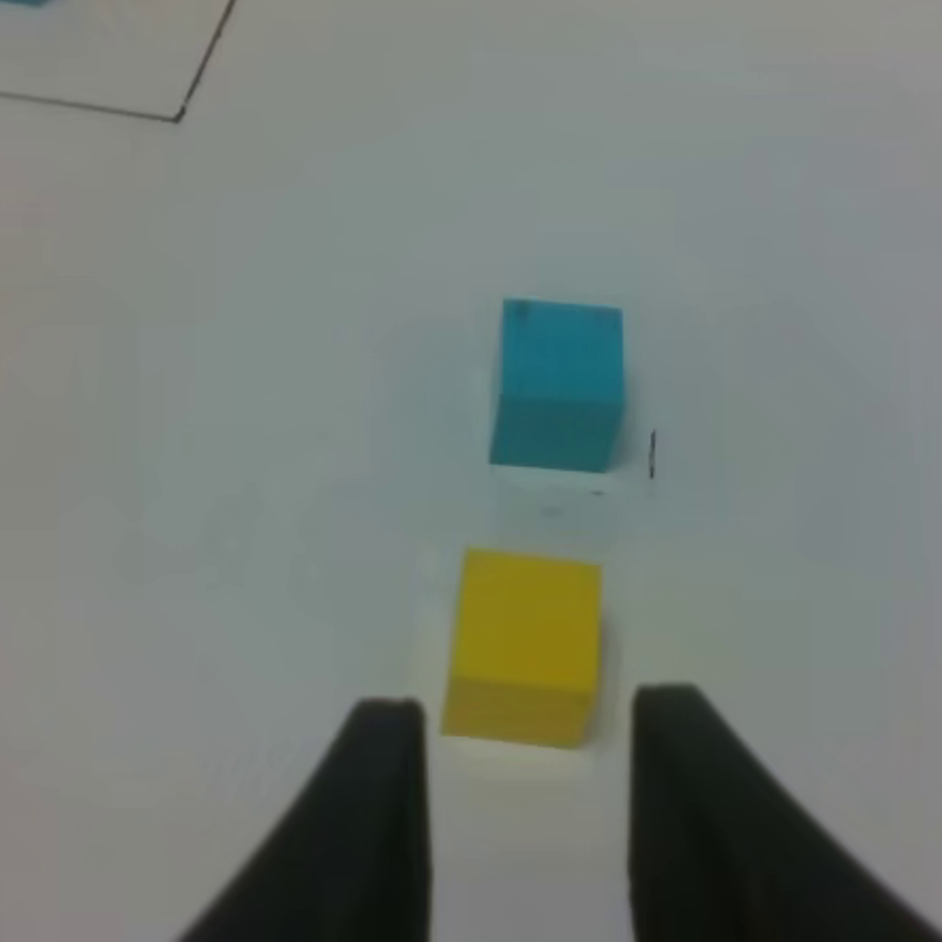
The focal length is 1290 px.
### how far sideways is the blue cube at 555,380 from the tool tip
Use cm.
right: 2.6

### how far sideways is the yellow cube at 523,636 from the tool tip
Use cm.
right: 1.3

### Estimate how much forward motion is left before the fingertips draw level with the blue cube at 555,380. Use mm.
287

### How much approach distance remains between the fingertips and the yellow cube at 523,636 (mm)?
210

